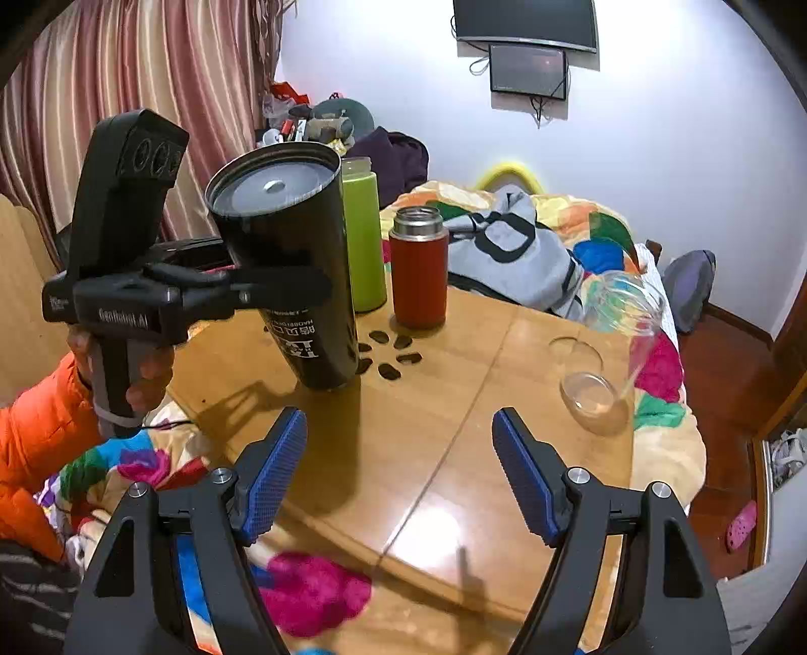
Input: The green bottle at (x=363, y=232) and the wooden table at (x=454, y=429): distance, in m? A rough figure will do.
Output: It's about 0.22 m.
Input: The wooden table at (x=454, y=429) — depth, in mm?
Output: Somewhere near 247 mm.
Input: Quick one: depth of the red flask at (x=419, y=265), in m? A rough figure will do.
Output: 0.30 m.
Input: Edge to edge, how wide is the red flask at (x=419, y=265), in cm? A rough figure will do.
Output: Close to 6 cm.
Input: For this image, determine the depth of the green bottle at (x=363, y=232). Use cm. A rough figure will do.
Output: The camera is 33 cm from the green bottle at (x=363, y=232).
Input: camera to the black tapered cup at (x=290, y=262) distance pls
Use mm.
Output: The black tapered cup at (x=290, y=262) sits about 133 mm away.
